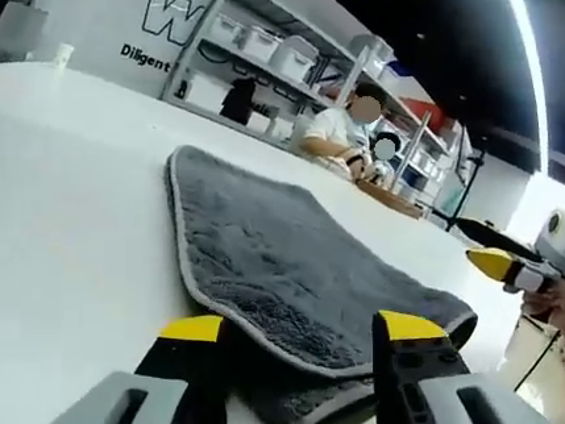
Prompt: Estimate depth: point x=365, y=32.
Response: approximately 304.6 centimetres

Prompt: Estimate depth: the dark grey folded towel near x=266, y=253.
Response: approximately 20.7 centimetres

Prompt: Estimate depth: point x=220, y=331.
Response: approximately 9.3 centimetres

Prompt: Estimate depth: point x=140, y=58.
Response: approximately 210.2 centimetres

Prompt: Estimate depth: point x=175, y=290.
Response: approximately 14.7 centimetres

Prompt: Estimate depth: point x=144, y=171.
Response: approximately 27.7 centimetres

